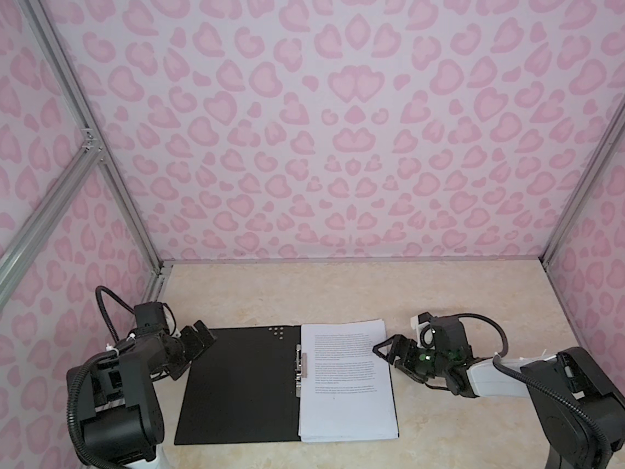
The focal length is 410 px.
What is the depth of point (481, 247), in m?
1.236
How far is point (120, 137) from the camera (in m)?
0.964
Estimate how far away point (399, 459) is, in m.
0.865
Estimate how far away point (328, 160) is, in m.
1.026
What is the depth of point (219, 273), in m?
1.220
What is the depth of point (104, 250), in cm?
102.5
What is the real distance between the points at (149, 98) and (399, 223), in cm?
69.1
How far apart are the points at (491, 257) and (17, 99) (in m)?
1.199
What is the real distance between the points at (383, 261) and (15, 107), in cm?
90.9
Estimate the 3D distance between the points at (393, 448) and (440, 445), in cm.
10.3
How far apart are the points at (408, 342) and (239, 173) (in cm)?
59.7
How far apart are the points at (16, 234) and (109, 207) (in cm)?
32.2
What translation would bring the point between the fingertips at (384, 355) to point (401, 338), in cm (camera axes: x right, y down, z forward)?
2.6, -4.9, -8.3
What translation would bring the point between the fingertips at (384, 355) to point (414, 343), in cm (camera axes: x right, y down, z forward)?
5.3, -4.0, -8.4
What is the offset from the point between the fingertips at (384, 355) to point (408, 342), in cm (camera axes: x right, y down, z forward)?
4.0, -4.3, -9.3
